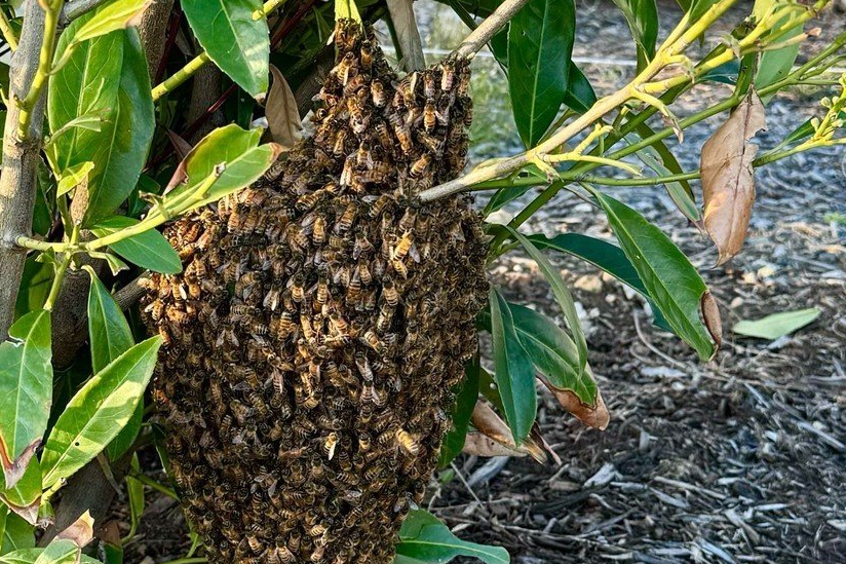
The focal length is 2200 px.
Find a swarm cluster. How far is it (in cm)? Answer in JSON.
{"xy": [322, 338], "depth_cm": 104.1}
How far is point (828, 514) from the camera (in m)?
1.552
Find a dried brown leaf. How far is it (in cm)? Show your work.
Pixel: (731, 176)
Opposite edges: (721, 258), (752, 91)
Size in the image = √((752 - 721)² + (258 - 91)²) = 170 px
Real size ≈ 7.6 cm
Depth = focal length · real size / size in the image = 2200 · 7.6 / 170 = 98.4 cm
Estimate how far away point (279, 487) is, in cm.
108.0
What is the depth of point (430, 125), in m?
1.038
